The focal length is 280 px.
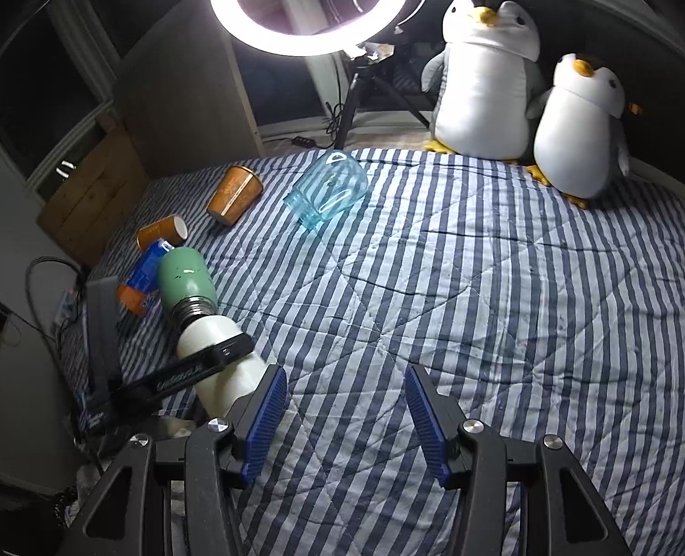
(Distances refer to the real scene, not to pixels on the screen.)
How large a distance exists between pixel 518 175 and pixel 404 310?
0.279m

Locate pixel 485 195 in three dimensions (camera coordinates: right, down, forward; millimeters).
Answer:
(191, -113, 333)

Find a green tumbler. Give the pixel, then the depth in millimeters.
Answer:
[183, 274], 317 millimeters

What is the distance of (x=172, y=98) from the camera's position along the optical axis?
0.481m

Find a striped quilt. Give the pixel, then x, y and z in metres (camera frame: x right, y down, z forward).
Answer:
[480, 301], at (0.137, 0.022, 0.255)

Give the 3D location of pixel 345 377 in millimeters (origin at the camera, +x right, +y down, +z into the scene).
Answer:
(3, 94, 256)

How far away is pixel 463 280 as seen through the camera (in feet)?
0.901

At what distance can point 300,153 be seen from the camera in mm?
514

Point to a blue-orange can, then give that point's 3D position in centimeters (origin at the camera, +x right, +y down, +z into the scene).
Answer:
(143, 279), at (-32.5, -0.4, 37.7)

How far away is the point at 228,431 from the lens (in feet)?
0.233

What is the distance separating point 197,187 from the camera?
1.961 feet

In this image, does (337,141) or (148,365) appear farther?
(337,141)

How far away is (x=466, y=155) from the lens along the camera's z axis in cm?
39.4

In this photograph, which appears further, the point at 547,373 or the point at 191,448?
the point at 547,373

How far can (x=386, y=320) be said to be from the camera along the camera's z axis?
0.278 metres

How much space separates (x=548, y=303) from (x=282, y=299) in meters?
0.297

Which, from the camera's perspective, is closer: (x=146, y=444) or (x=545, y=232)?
(x=146, y=444)

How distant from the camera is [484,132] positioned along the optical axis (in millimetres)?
344

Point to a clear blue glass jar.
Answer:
(327, 187)

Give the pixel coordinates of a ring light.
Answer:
[307, 14]

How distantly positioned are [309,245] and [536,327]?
28.5 centimetres

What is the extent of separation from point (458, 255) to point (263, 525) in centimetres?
35.0
